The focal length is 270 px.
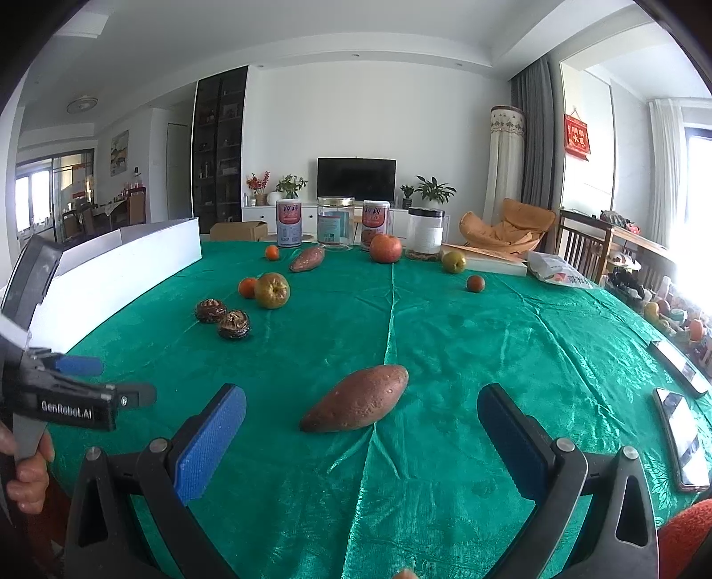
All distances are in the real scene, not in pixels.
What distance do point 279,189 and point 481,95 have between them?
272.3 cm

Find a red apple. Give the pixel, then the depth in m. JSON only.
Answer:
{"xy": [385, 248], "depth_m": 0.550}

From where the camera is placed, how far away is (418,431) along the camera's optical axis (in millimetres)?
187

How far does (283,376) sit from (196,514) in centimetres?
14.8

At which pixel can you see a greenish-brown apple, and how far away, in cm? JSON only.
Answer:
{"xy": [273, 291], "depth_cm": 34.2}

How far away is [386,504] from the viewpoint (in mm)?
131

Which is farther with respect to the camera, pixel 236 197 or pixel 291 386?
pixel 236 197

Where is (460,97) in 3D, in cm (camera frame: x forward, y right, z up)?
(234.4, 116.1, 243.5)

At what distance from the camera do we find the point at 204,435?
0.229ft

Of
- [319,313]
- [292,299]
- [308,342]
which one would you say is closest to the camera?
[308,342]

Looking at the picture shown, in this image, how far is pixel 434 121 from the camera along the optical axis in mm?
2516

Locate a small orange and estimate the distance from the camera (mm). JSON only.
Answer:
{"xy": [248, 287], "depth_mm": 375}

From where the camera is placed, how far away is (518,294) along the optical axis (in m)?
0.450

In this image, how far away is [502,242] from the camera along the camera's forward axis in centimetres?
175.5

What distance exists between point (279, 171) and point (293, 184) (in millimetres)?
257

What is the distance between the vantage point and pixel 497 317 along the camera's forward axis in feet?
1.195

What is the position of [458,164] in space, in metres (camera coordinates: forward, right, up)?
(2.678, 1.115, 1.621)

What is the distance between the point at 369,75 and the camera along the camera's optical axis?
2355 mm

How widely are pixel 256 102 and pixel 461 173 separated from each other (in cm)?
267.2

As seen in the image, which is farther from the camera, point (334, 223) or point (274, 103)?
point (274, 103)
